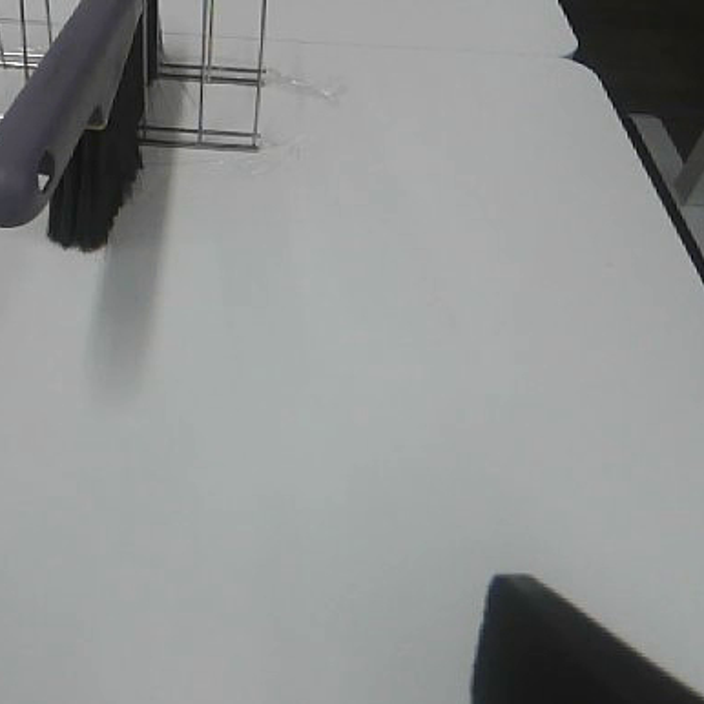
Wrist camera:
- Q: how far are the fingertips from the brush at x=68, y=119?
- About 31.6 cm.
